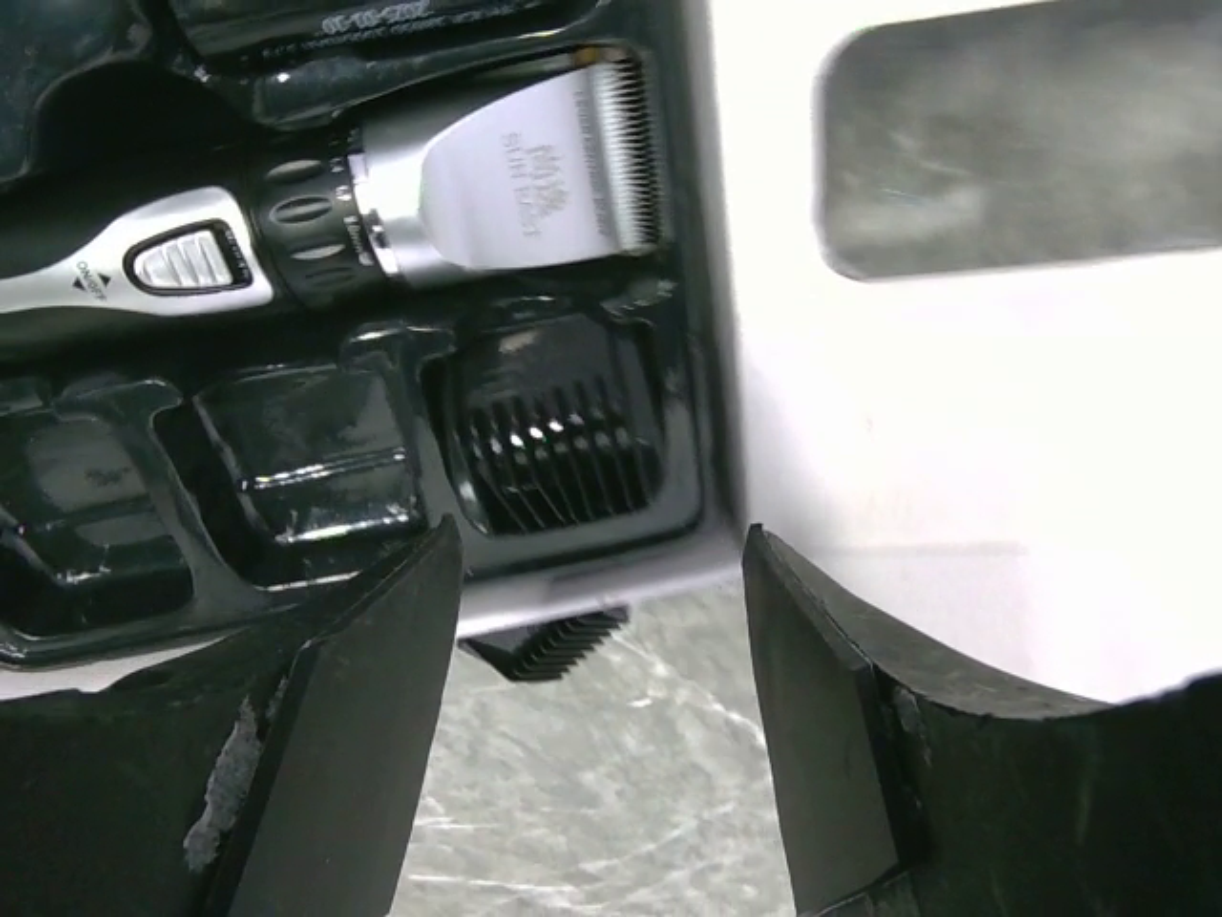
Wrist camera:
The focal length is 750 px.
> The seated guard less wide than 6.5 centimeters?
yep
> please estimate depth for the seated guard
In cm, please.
From the viewpoint of this photo, the seated guard is 18.1 centimeters away.
